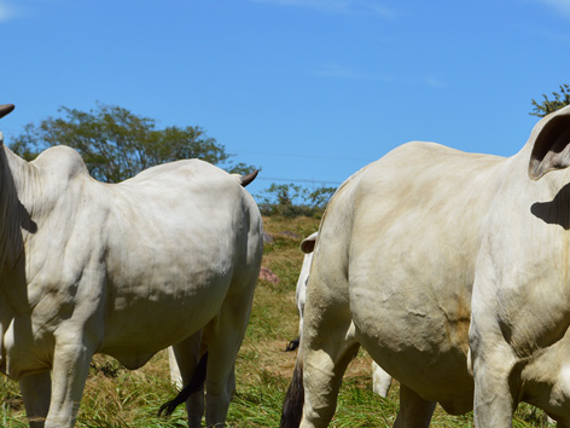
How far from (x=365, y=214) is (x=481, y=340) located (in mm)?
1196

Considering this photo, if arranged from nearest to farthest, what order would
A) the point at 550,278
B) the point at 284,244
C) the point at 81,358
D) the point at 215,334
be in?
the point at 550,278 → the point at 81,358 → the point at 215,334 → the point at 284,244

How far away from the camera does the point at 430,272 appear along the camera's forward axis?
3.94 metres

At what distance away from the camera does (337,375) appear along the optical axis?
4.83m

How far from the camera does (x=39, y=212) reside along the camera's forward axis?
230 inches

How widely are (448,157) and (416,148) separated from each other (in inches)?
10.6

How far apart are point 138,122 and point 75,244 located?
3907 centimetres

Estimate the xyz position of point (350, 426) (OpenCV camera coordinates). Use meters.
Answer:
(0.42, 1.36, 6.21)

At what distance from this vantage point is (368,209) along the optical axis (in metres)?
4.59

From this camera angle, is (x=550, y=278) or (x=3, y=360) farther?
(x=3, y=360)

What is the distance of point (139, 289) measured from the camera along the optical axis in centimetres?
606

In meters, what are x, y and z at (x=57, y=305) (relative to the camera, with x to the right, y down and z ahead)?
(-1.29, 0.52, 5.54)

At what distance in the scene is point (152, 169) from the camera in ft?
24.8

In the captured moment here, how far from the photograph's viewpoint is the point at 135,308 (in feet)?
19.9

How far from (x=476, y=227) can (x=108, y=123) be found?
40.9 metres

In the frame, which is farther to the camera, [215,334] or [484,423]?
[215,334]

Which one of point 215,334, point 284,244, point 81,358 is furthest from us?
point 284,244

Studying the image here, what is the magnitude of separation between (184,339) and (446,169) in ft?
10.2

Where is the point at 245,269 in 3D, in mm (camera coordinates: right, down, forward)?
(-296, 415, 7323)

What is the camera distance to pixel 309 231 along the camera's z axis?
2298 cm

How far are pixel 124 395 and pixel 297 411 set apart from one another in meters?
2.95

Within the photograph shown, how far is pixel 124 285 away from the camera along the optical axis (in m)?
5.98

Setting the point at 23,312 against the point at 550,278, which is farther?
the point at 23,312
